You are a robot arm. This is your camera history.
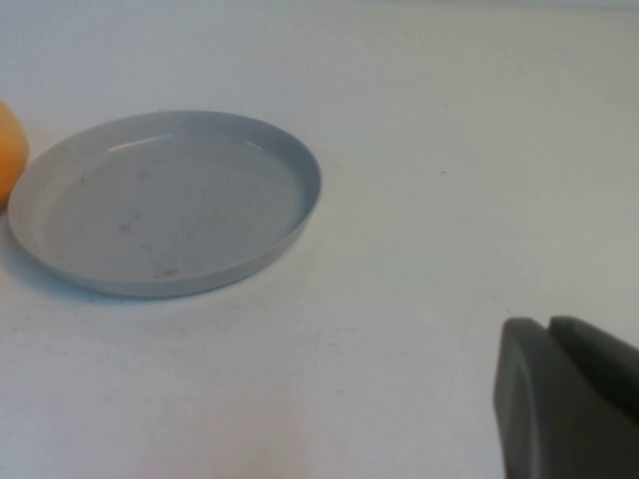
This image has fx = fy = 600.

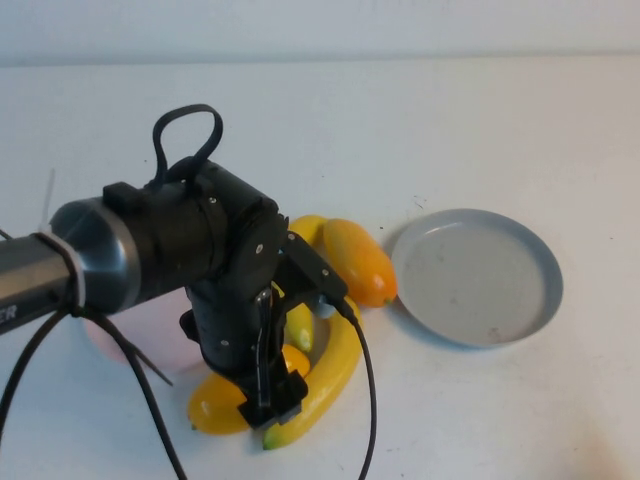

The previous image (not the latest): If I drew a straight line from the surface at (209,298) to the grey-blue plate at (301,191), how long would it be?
roughly 10.6 centimeters
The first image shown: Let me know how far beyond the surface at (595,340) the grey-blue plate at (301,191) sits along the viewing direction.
roughly 29.3 centimeters
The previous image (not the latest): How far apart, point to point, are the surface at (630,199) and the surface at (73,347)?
roughly 37.4 centimeters
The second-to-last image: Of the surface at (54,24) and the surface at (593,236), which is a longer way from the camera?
the surface at (54,24)
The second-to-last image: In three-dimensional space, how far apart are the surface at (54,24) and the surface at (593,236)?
roughly 51.6 centimeters
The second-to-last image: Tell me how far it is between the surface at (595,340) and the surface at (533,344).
roughly 1.1 centimeters
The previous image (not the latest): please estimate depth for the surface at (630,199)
roughly 42.6 centimeters
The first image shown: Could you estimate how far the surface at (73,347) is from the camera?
roughly 30.0 centimeters
